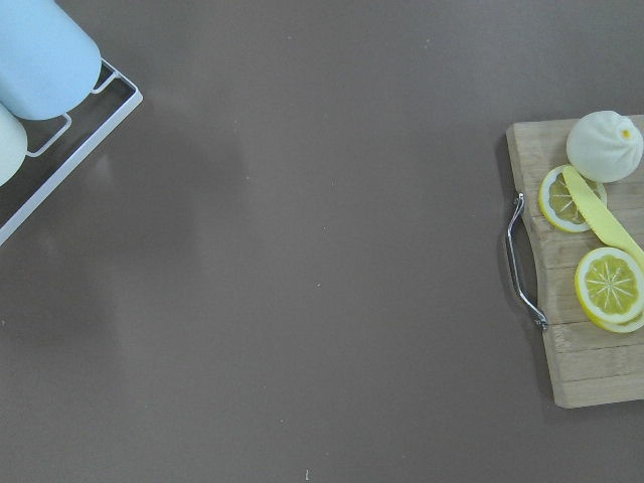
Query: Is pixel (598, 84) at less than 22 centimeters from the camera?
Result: No.
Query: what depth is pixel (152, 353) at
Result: 36.7 centimeters.
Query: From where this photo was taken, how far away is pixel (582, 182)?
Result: 39.0 centimeters.
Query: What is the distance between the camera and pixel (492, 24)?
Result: 43.8 centimeters.
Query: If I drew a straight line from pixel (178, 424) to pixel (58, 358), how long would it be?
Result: 10.6 centimeters.
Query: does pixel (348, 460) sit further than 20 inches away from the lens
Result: No.
